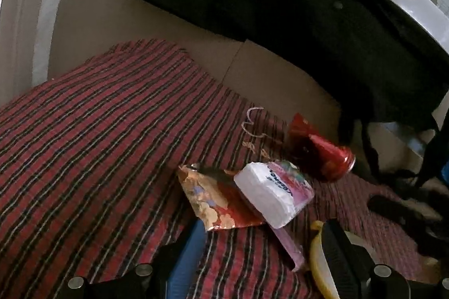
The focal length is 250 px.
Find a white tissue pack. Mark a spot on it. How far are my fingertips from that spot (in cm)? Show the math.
Where the fingertips would meet: pixel (261, 221), depth ≈ 13.1 cm
White tissue pack: pixel (273, 193), depth ≈ 18.6 cm
Ahead = object depth − fingertip depth = 18.6 − 13.1 = 5.5 cm
Right of the fingertips ≈ 1.0 cm
Down from the fingertips ≈ -0.7 cm
Straight-line distance = √(ahead² + right² + down²) = √(5.5² + 1.0² + (-0.7)²) = 5.6 cm
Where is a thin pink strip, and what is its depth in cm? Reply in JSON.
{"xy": [289, 247], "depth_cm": 20.8}
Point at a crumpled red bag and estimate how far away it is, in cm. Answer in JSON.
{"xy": [321, 151], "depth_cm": 31.0}
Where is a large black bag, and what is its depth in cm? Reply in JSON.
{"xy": [281, 16], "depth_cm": 33.5}
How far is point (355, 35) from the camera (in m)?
0.32
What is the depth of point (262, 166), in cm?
20.4
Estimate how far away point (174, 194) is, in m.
0.20
